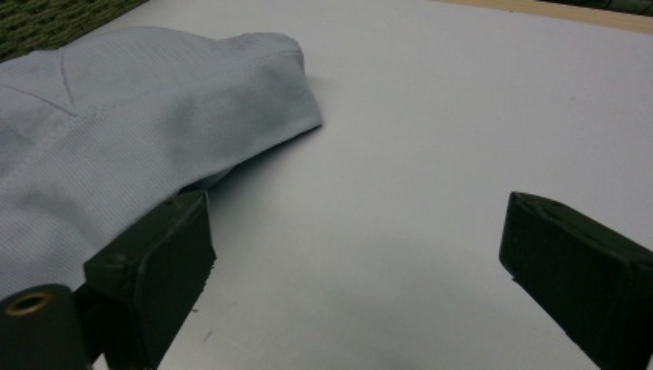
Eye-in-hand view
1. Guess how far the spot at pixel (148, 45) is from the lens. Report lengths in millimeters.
Roughly 195 mm from the viewpoint.
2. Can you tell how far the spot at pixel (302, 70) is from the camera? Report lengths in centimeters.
The camera is 24.1 cm from the spot at pixel (302, 70).
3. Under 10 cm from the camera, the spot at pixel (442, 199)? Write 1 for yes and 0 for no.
0
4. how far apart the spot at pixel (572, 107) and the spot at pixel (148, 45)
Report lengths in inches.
It comes to 11.5 in.
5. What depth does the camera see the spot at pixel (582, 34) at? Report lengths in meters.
About 0.305 m.
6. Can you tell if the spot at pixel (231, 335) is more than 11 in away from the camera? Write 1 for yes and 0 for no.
0
